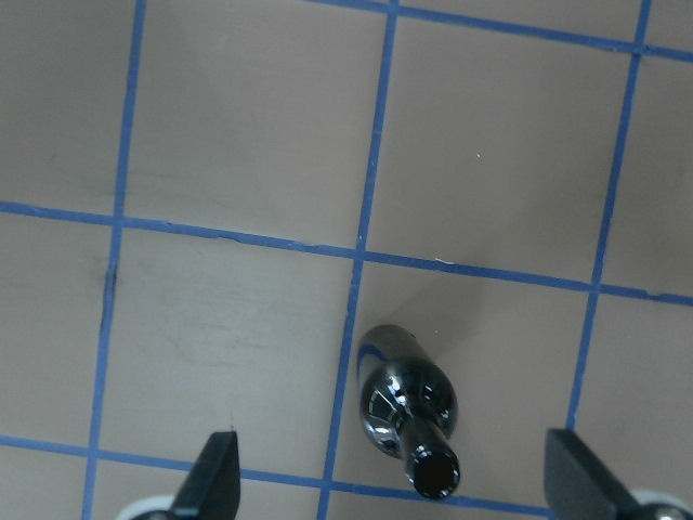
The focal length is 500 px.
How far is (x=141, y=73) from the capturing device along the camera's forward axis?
484 mm

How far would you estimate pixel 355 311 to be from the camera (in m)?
0.50

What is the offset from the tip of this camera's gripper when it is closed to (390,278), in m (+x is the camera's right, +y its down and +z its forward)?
(0.027, -0.038, 0.342)

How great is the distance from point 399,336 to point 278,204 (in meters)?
0.17

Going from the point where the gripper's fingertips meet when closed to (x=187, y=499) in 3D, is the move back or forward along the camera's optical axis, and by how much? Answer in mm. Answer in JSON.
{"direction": "back", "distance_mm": 49}

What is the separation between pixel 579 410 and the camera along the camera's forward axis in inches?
20.30

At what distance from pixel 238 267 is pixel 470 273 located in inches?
9.13

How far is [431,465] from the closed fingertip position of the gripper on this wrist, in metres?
0.12

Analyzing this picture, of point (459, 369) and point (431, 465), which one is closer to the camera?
point (431, 465)

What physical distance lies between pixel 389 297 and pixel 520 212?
15.6cm

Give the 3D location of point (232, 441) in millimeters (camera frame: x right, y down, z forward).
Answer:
(-33, 51, 140)

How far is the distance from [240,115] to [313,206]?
113 mm

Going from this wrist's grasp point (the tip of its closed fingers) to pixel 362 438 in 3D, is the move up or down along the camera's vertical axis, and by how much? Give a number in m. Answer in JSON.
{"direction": "down", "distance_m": 0.125}

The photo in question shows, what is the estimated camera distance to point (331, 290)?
19.78 inches

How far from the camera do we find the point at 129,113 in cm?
48.6

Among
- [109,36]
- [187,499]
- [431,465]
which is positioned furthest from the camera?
[109,36]

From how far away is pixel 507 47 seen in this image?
489 millimetres

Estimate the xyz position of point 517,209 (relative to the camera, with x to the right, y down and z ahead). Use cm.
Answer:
(16.5, -4.9, 50.0)

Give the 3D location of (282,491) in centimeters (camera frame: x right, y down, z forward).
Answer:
(-7.1, 23.9, 51.5)

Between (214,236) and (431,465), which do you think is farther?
(214,236)

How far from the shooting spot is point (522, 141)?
495 mm

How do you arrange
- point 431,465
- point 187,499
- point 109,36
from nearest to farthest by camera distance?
point 187,499, point 431,465, point 109,36

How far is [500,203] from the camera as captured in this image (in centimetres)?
49.9

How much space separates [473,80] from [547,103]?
76mm

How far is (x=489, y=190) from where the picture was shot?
1.635 feet

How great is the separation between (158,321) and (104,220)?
0.369 ft
